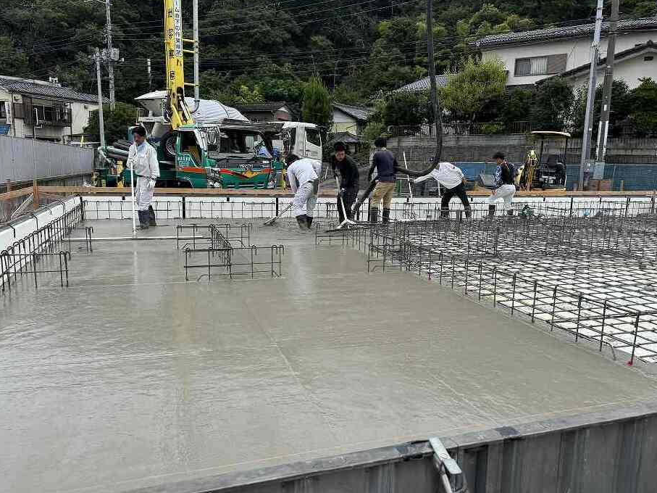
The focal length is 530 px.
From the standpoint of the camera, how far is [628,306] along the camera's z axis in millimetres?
4833

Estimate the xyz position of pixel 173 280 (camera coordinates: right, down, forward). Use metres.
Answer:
(-1.64, 0.36, 5.58)

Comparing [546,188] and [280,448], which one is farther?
[546,188]

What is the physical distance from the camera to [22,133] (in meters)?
31.3

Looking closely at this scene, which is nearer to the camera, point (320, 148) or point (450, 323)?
point (450, 323)

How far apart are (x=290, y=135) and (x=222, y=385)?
13.9 m

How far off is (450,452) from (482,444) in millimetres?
133

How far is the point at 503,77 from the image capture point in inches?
990

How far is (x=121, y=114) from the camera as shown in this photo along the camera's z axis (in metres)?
29.2

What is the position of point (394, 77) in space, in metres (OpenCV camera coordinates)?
(4.45, -11.38, 35.58)

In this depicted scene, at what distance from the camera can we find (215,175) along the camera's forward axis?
13.1 metres

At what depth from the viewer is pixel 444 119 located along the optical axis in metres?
26.2

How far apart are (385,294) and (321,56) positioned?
41027 mm

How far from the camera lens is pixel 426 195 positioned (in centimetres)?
1518

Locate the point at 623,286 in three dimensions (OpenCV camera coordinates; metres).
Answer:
(3.12, 0.42, 5.60)

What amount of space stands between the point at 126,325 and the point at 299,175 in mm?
5296

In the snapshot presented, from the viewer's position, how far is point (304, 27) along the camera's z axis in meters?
43.3

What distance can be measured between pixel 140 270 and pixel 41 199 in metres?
3.37

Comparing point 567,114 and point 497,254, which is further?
point 567,114

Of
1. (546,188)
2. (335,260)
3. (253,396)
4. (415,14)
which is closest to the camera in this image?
(253,396)

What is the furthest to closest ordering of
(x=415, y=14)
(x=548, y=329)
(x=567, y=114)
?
(x=415, y=14) > (x=567, y=114) > (x=548, y=329)

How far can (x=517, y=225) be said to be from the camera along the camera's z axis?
30.5ft

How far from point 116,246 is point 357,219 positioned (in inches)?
175
